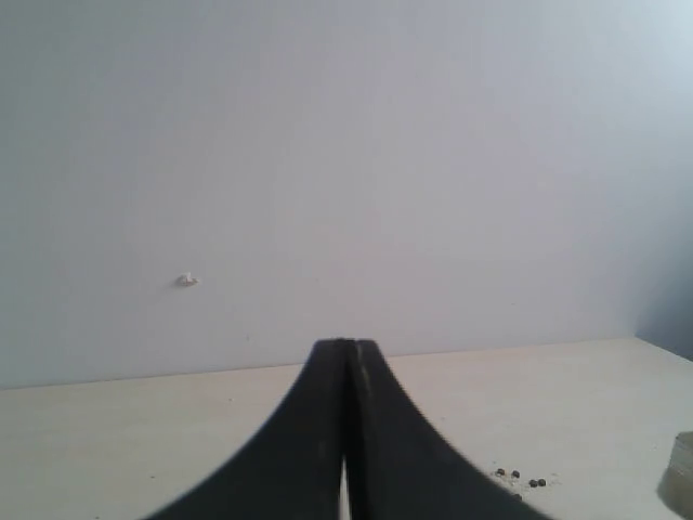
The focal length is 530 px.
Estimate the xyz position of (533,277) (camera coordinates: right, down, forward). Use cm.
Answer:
(30.5, 6.8, 86.5)

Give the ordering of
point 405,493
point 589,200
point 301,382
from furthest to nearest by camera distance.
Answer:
point 589,200
point 301,382
point 405,493

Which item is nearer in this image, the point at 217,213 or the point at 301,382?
the point at 301,382

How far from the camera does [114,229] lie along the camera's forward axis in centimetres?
58.4

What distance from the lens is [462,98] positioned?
2.290 ft

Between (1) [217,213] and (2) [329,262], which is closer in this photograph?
(1) [217,213]

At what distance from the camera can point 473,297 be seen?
0.829 meters

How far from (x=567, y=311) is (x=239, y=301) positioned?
1.905 feet

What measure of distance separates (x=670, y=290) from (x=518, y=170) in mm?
480

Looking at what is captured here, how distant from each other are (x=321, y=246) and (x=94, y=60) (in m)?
0.326

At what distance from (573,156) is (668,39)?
0.733ft

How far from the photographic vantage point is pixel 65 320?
0.596m

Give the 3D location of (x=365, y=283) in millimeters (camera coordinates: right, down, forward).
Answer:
(29, 66, 737)

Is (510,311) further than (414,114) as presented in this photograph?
Yes

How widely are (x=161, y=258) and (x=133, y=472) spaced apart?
22.8 cm

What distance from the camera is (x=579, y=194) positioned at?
2.753 ft

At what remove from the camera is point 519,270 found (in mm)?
847

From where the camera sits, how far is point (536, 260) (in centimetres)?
85.4

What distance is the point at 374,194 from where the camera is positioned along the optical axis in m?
0.695

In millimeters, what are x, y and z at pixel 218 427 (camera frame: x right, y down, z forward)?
(-135, 205, 572)

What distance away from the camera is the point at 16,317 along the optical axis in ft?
1.888

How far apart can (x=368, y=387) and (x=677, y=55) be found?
936 mm

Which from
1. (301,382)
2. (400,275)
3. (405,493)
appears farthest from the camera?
(400,275)
